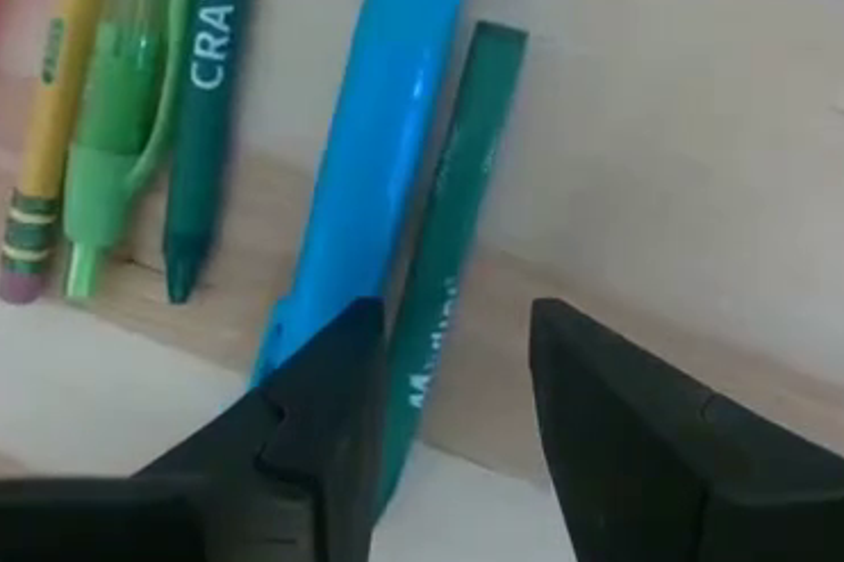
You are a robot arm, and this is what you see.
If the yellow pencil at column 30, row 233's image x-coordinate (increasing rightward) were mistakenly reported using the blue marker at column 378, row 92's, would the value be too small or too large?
Too large
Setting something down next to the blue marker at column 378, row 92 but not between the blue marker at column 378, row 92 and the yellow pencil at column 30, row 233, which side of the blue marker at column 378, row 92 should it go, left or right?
Right
